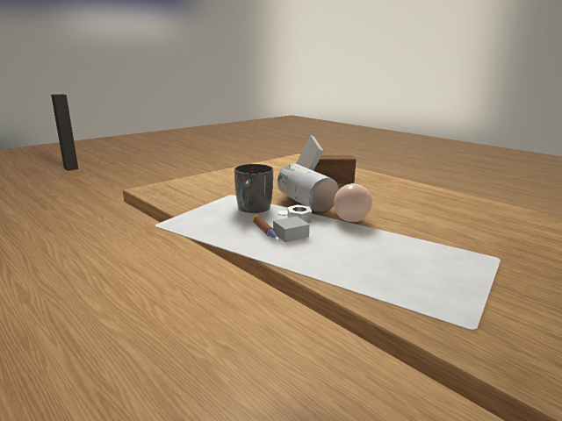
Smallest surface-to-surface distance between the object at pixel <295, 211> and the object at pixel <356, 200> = 4.0 centimeters
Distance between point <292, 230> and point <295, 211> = 7.3 centimeters
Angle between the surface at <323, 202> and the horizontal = 90 degrees
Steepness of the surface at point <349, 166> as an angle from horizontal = 90 degrees
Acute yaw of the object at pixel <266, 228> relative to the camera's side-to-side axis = 65 degrees
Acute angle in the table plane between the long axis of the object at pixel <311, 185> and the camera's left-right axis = 60 degrees
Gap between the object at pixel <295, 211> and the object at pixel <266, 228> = 4.5 centimeters
